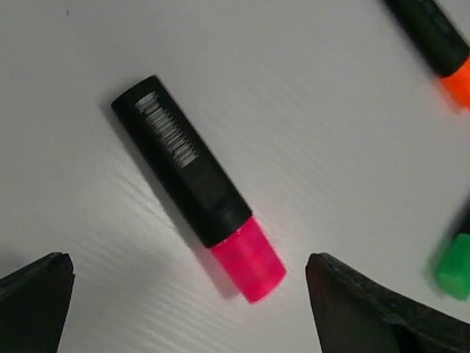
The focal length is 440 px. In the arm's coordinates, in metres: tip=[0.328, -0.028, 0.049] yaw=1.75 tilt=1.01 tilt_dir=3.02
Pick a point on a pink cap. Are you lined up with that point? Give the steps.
Pink cap: at (245, 255)
Where the gripper would land, going straight down: (149, 257)
Error right in the image ~ 0.038 m
Error up in the image ~ 0.000 m
Image right, in the arm's axes = (cos(yaw), sin(yaw)) = (cos(1.75), sin(1.75)) = (-0.178, 0.984)
Image up, in the arm's axes = (-sin(yaw), cos(yaw)) = (-0.984, -0.178)
Move = error right * image right + error up * image up = 0.038 * (-0.178, 0.984) + 0.000 * (-0.984, -0.178) = (-0.007, 0.037) m
Goal = tip + move = (0.328, -0.028) + (-0.007, 0.037) = (0.321, 0.009) m
Distance to move = sqrt((-0.007)**2 + 0.037**2) = 0.038 m
Lined up (within 0.02 m)? 0.038 >= 0.02, so no
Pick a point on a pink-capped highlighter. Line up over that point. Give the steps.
Pink-capped highlighter: at (193, 178)
Where the gripper would land, going straight down: (149, 257)
Error right in the image ~ 0.014 m
Error up in the image ~ 0.032 m
Image right, in the arm's axes = (cos(yaw), sin(yaw)) = (cos(1.75), sin(1.75)) = (-0.178, 0.984)
Image up, in the arm's axes = (-sin(yaw), cos(yaw)) = (-0.984, -0.178)
Move = error right * image right + error up * image up = 0.014 * (-0.178, 0.984) + 0.032 * (-0.984, -0.178) = (-0.034, 0.008) m
Goal = tip + move = (0.328, -0.028) + (-0.034, 0.008) = (0.294, -0.020) m
Distance to move = sqrt((-0.034)**2 + 0.008**2) = 0.035 m
Lined up to begin with (within 0.02 m)? 0.035 >= 0.02, so no
